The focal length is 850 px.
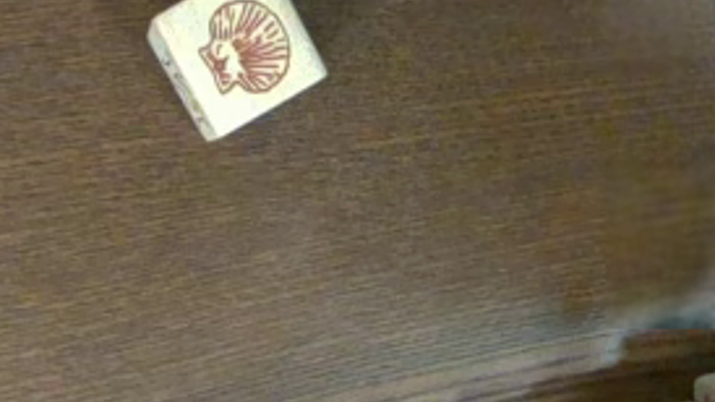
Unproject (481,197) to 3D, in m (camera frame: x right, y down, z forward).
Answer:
(0.034, -0.001, 0.246)

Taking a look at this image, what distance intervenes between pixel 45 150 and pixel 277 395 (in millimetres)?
90

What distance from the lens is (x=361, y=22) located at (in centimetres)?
23.5

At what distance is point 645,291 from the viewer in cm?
26.1

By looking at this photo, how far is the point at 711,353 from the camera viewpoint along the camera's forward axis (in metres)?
0.27

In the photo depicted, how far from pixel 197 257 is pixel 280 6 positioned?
6.9 centimetres

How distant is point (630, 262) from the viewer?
0.26m

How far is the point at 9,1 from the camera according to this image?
0.21 meters

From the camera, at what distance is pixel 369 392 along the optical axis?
0.24 meters

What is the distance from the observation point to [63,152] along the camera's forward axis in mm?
214

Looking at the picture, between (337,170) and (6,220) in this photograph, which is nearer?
(6,220)

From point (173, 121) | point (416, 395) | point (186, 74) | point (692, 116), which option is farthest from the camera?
point (692, 116)

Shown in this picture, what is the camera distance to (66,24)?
213 mm

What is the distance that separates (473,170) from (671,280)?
0.07m

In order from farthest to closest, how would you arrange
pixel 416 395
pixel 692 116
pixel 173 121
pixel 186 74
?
pixel 692 116 > pixel 416 395 > pixel 173 121 > pixel 186 74

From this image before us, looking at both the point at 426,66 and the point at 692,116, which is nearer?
the point at 426,66

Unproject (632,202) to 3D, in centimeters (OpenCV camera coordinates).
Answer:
(8.0, 0.1, 25.9)

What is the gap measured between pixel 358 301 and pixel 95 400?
7.7 cm

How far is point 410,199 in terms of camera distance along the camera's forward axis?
240 millimetres

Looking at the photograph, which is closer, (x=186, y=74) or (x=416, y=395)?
(x=186, y=74)

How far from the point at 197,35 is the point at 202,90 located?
0.040ft

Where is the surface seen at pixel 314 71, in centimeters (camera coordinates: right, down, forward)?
(-1.1, -2.9, 20.1)
